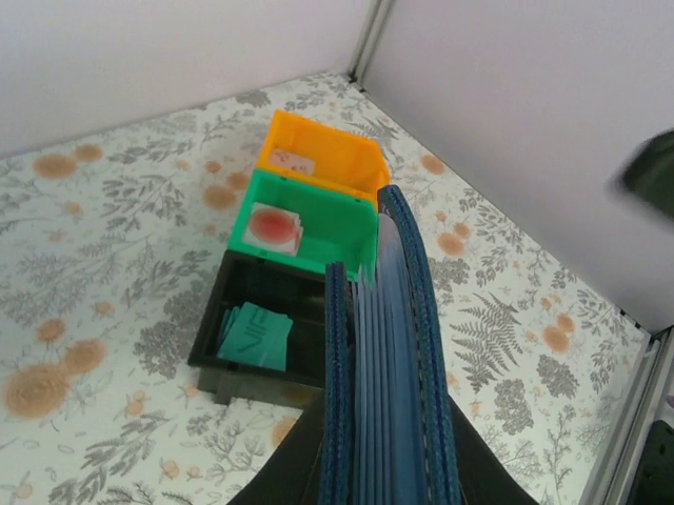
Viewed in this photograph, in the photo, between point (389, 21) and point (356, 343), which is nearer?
point (356, 343)

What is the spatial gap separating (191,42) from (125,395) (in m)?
0.432

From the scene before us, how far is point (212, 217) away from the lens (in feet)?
1.852

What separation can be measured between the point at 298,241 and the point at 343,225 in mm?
61

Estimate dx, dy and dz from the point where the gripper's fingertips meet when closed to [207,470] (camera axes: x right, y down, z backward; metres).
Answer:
(-0.120, 0.152, -0.304)

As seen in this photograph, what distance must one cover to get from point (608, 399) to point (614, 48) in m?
0.472

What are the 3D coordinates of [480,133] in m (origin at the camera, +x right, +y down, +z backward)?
(0.251, -0.208, -0.773)

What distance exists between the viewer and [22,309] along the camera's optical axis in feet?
1.441

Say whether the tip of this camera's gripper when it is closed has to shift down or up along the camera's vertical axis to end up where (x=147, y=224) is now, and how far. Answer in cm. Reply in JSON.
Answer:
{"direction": "up", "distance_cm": 6.6}

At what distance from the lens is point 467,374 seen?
529mm

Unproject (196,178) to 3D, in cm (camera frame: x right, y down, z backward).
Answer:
(-17.7, -9.4, -59.4)

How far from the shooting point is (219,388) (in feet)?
1.321

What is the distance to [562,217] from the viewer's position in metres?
0.737

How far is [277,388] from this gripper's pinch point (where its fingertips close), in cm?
32.3

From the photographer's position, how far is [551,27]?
0.628 metres

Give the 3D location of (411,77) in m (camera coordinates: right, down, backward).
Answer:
(0.137, -0.321, -0.822)

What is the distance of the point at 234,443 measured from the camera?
1.371 ft

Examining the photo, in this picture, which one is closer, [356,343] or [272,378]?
[356,343]

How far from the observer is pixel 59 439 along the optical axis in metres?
0.385

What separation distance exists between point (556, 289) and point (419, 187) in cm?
26.2

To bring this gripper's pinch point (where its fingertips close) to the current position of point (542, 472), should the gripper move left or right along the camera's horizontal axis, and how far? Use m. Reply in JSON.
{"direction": "right", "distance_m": 0.216}

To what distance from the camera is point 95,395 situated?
0.412m

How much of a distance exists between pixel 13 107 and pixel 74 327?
0.821 ft

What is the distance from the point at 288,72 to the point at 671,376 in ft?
2.492

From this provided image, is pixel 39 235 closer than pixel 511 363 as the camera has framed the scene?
Yes

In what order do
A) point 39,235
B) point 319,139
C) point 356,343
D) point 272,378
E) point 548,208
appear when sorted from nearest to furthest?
1. point 356,343
2. point 272,378
3. point 39,235
4. point 319,139
5. point 548,208

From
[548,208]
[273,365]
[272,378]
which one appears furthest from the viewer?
[548,208]
